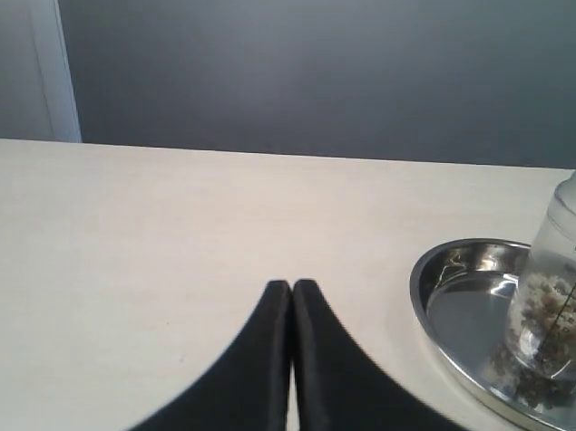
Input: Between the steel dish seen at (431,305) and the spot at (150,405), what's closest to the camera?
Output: The spot at (150,405).
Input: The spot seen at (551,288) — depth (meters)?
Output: 0.341 metres.
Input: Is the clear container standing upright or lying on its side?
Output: The clear container is standing upright.
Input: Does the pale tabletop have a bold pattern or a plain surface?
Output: The tabletop has a plain surface with no bold pattern.
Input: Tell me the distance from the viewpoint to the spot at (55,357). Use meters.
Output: 0.380 metres.
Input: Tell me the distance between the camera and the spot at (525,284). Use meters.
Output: 0.365 metres.
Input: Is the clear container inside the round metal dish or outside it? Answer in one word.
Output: Inside
